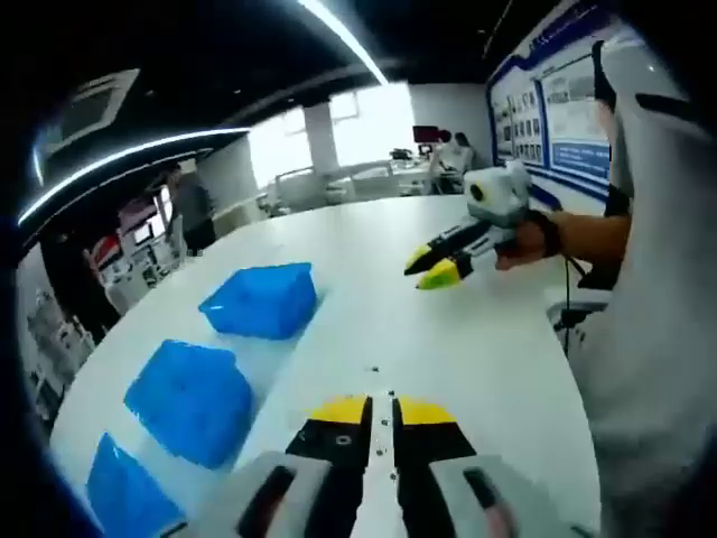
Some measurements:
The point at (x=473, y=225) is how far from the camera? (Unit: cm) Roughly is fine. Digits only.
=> 27
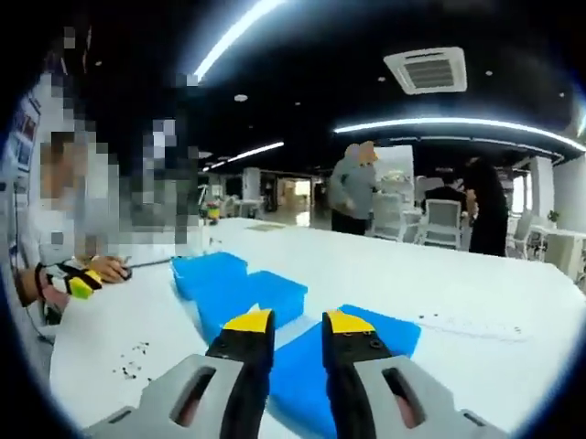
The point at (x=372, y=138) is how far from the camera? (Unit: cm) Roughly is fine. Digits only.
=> 424
